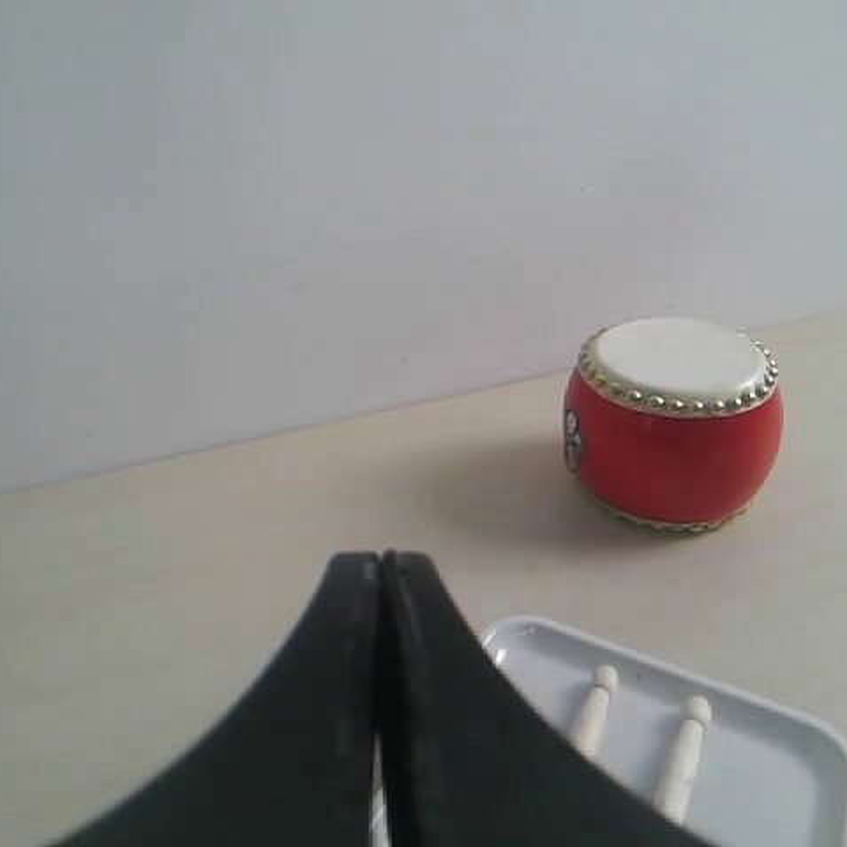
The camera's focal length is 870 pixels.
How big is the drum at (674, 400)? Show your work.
Actual span: about 14.5 cm
Edge pixels: (657, 526), (686, 320)
Span in the image = sqrt((686 - 657)^2 + (526 - 320)^2) = 208 px
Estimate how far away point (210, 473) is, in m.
0.67
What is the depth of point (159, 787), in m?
0.07
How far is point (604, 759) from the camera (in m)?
0.43
